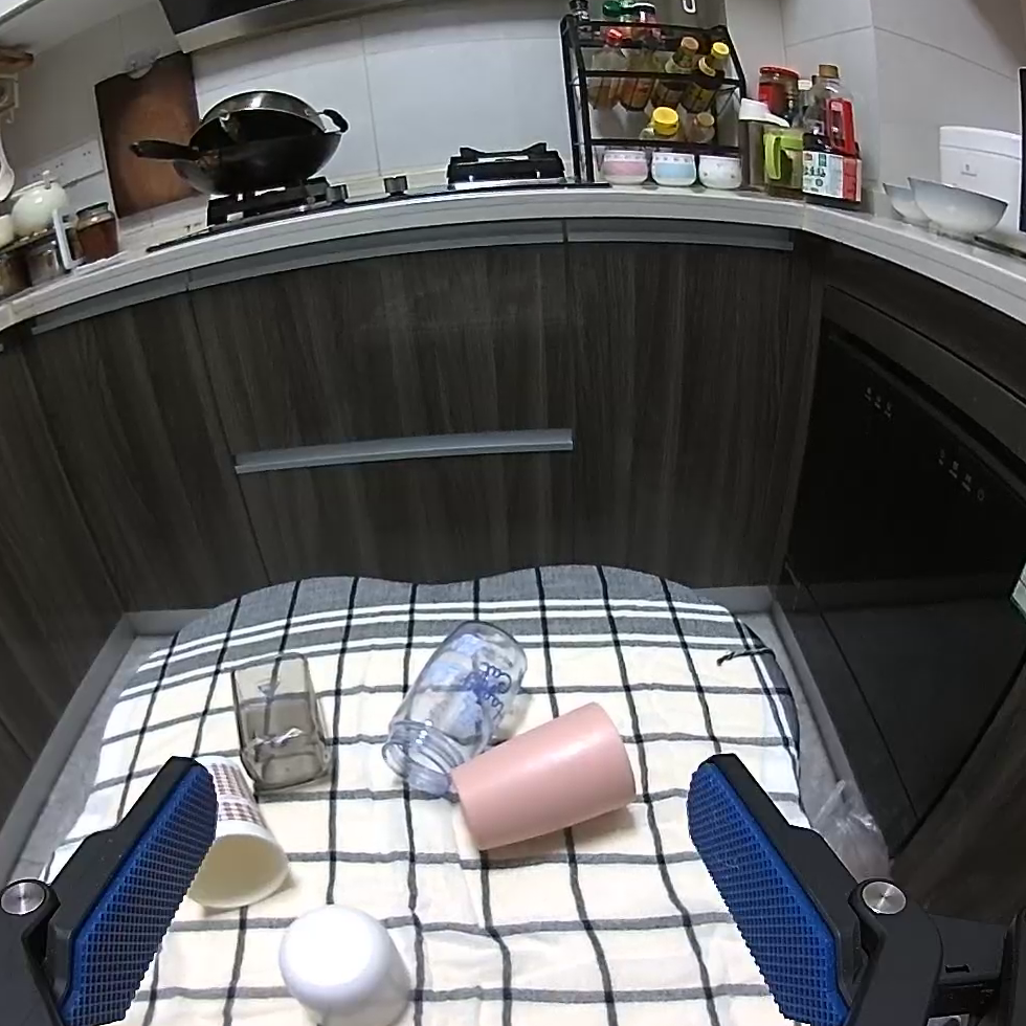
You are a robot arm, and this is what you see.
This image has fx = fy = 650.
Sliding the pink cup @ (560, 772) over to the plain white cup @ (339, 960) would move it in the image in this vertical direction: down.
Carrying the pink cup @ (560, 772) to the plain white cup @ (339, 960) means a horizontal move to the left in the frame.
